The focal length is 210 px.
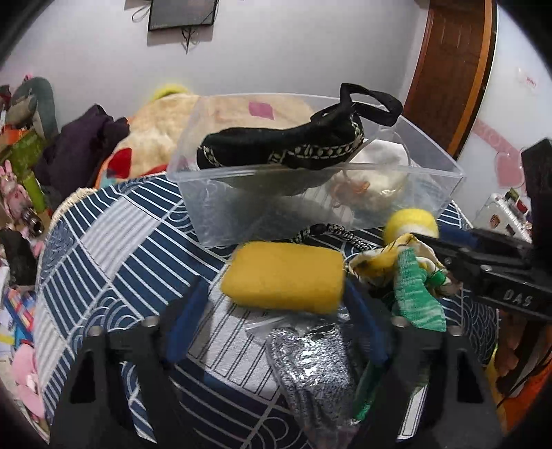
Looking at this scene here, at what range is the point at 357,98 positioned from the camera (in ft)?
5.12

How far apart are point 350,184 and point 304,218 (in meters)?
0.04

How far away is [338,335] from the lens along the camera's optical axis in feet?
0.34

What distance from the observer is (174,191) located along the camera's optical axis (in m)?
0.20

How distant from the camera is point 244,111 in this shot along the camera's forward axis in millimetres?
225

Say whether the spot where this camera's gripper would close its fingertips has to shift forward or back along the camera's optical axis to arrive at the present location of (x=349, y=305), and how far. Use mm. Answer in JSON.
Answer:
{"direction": "back", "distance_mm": 33}

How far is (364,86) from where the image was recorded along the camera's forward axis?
4.903ft

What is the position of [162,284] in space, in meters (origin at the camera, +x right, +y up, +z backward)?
(-0.082, -0.044, -0.133)

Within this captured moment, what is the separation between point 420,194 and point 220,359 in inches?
7.90

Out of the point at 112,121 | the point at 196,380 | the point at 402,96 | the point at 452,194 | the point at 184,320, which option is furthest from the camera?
the point at 402,96

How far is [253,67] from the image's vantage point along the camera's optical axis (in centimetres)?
113.5

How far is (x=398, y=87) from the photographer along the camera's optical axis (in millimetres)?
1577

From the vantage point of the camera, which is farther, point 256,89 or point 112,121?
point 256,89

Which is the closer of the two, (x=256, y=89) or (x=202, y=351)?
(x=202, y=351)

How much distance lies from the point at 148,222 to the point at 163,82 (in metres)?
1.35

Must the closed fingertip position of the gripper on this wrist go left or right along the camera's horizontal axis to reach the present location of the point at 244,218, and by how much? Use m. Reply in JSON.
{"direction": "left", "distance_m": 0.021}

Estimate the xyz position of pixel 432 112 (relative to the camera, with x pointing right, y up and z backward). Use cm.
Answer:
(147.0, 105.0, -139.0)

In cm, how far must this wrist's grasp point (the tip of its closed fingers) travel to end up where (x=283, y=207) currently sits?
4.6

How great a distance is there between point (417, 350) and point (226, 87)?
60.31 inches

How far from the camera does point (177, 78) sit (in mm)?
1005

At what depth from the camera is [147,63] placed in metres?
0.83

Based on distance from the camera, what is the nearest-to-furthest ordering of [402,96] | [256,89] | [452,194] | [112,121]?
[452,194], [112,121], [256,89], [402,96]

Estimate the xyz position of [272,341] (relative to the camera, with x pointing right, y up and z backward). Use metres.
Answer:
(-0.002, -0.064, -0.103)

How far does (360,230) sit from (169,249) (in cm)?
16.5

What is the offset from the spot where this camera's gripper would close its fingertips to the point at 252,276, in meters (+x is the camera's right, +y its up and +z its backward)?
(-0.012, 0.007, 0.022)

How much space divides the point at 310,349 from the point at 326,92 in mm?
1810
